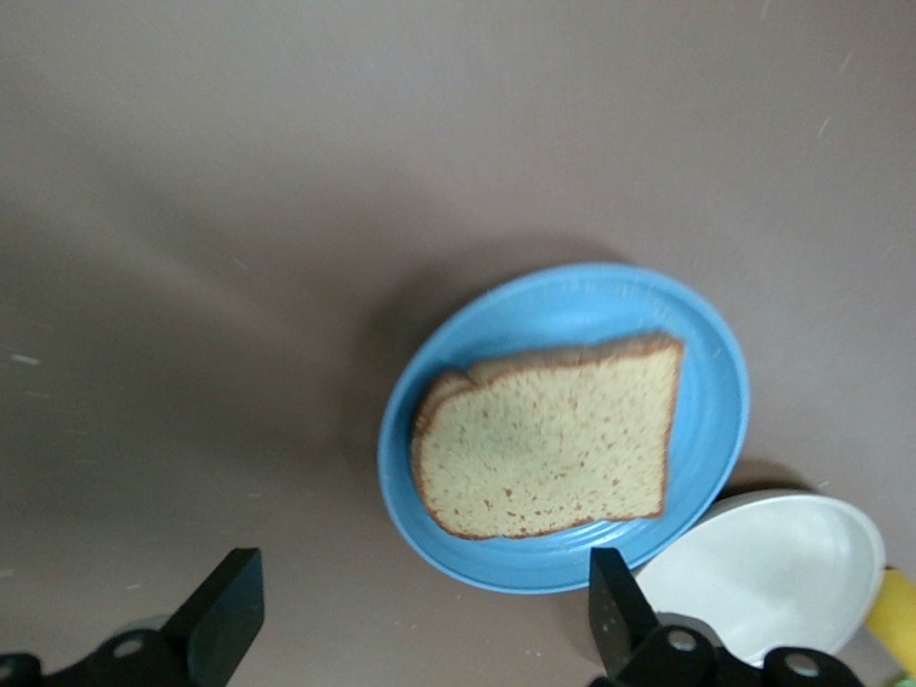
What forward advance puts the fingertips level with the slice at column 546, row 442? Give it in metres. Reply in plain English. Along the gripper's pointing direction, the slice at column 546, row 442 lies ahead of the fingertips by 0.101 m.
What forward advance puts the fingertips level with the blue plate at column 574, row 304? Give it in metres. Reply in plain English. Along the gripper's pointing direction, the blue plate at column 574, row 304 lies ahead of the fingertips by 0.094 m.
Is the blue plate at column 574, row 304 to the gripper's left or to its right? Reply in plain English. With the gripper as reference, the blue plate at column 574, row 304 sits to the right.
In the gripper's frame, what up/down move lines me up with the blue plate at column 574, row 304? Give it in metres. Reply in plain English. For the arm to point straight at the blue plate at column 574, row 304, its up/down shift in the end effector's frame is 0.075 m up.
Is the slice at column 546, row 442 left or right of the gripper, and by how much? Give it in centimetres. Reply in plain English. Centering the tool tip on the slice at column 546, row 442 calls for a sideways translation of 5.0 cm right.
